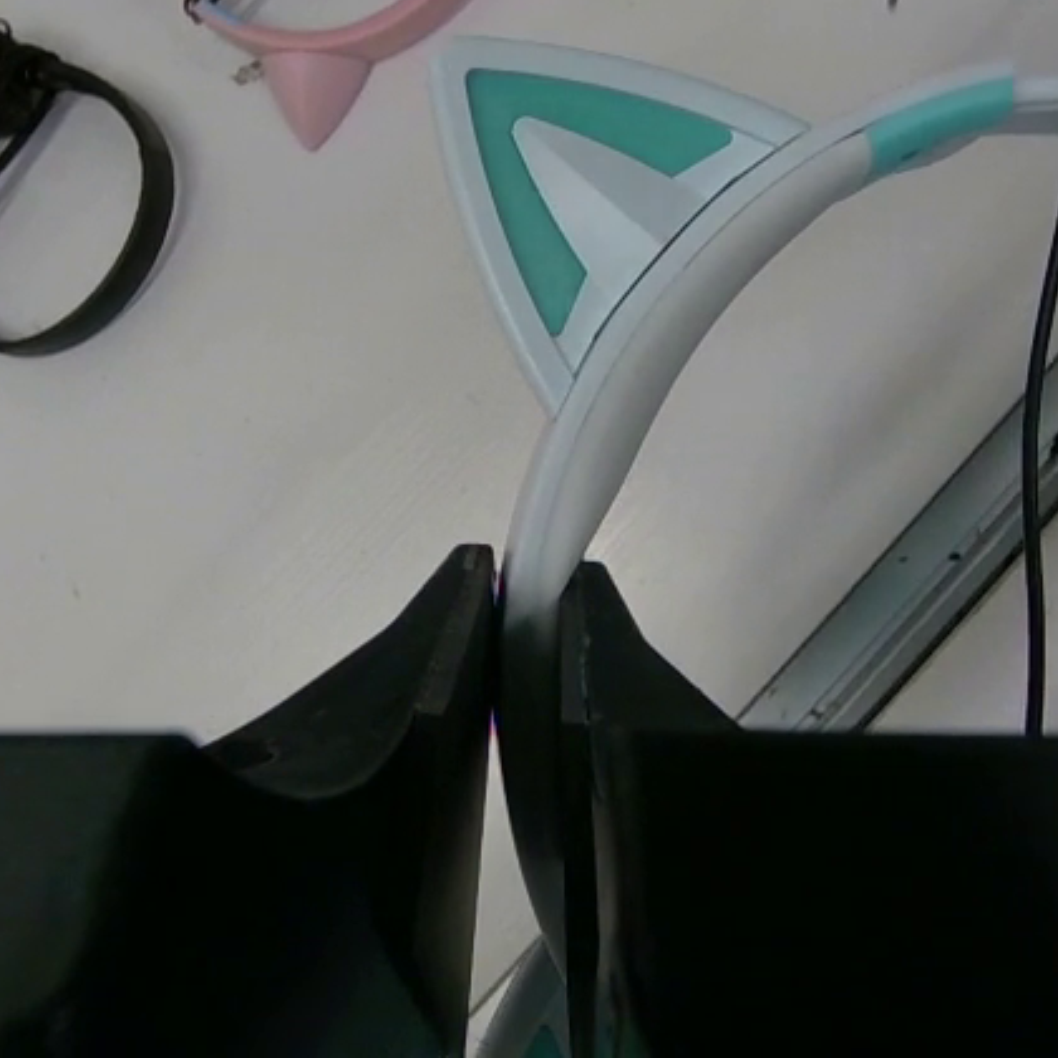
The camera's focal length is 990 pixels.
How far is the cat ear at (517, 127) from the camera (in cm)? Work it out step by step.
Physical size ≈ 3.9 cm
Endpoints: (439, 58), (660, 253)
Size in pixels = √((660 − 439)² + (253 − 58)²) = 295 px
Distance = focal length × physical size / size in pixels = 990 × 3.9 / 295 = 13.1 cm
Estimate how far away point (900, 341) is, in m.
0.44
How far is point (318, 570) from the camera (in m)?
0.47
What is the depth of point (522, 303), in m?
0.13
